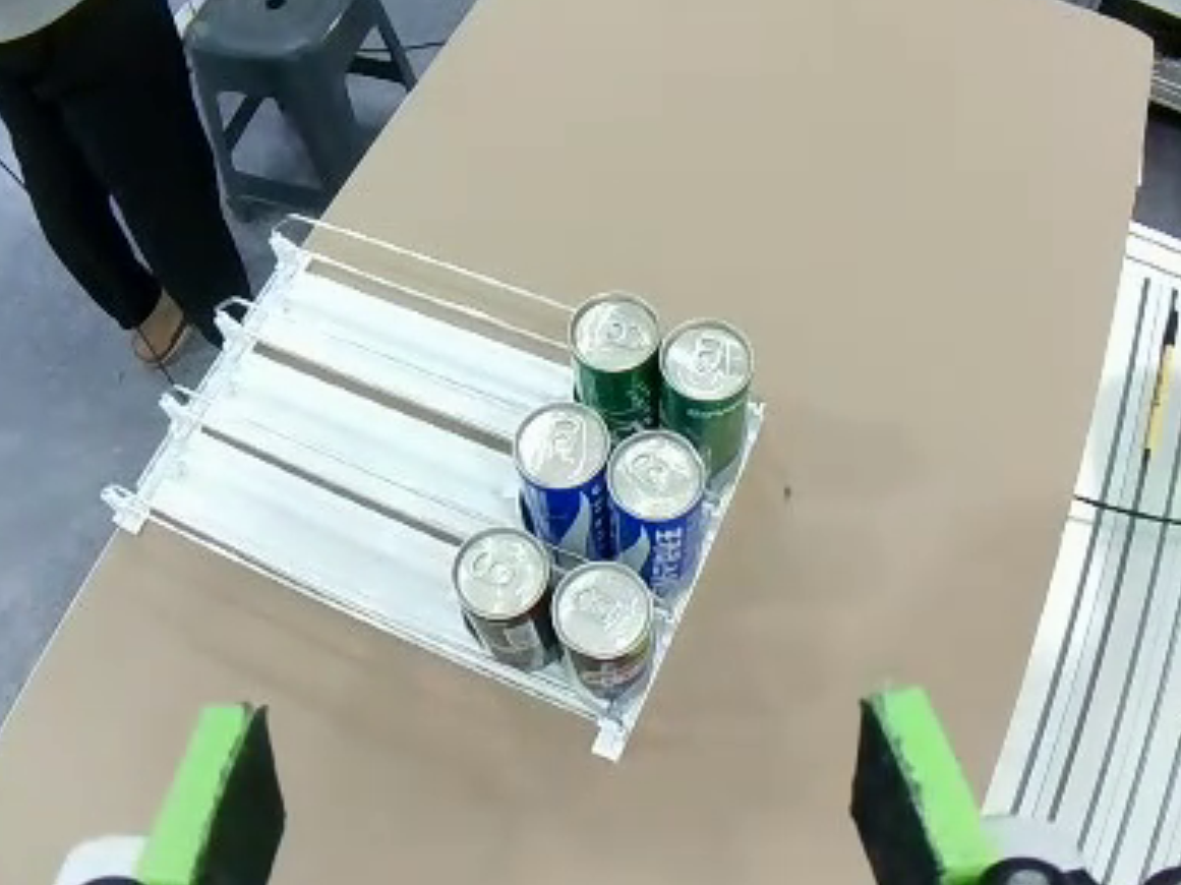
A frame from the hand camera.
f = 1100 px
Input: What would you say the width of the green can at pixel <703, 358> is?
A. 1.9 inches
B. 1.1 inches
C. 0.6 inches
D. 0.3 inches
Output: A
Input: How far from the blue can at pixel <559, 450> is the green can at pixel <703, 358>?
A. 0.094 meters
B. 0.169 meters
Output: A
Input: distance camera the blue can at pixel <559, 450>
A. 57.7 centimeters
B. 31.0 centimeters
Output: A
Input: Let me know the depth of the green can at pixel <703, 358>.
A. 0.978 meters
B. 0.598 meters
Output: B
